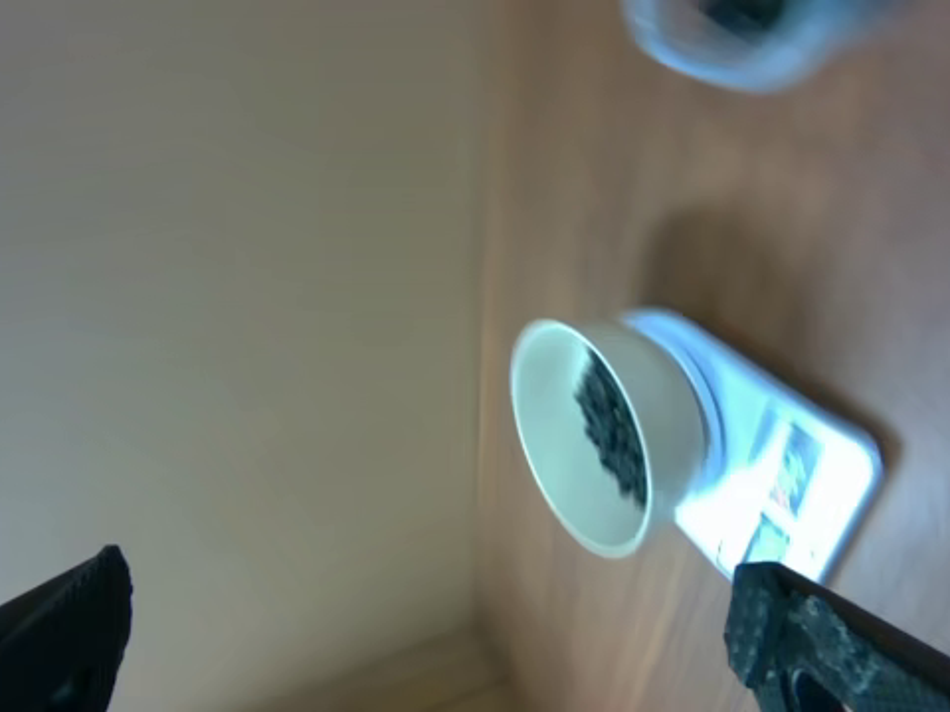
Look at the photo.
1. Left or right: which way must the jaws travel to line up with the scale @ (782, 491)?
right
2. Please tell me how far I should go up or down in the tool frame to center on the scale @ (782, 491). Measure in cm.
down 16.9
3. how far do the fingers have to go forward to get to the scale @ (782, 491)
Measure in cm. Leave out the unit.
25.3
